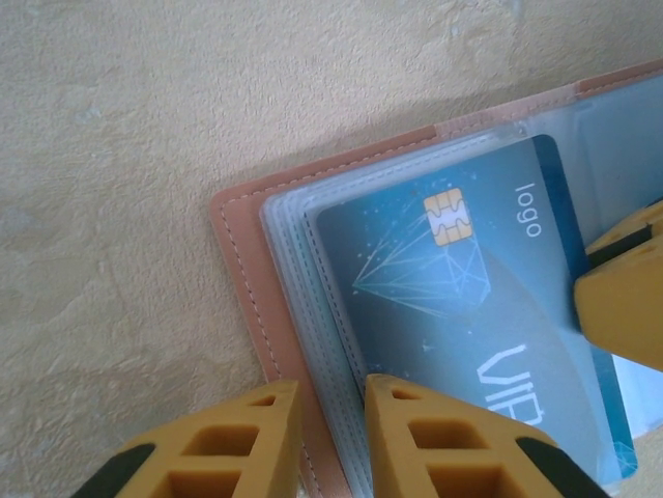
- foreground pick, the spot at x=493, y=206 vs the spot at x=597, y=83: the spot at x=493, y=206
- the spot at x=153, y=40 range from camera: 0.094 m
- the spot at x=269, y=136 to the spot at x=326, y=268 straight line: 0.036 m
- the spot at x=597, y=83 / the spot at x=363, y=254 distance: 0.092 m
- range to the spot at x=326, y=268: 0.091 m
- camera-to-spot at x=269, y=136 distance: 0.100 m
- camera range to the spot at x=363, y=254: 0.091 m
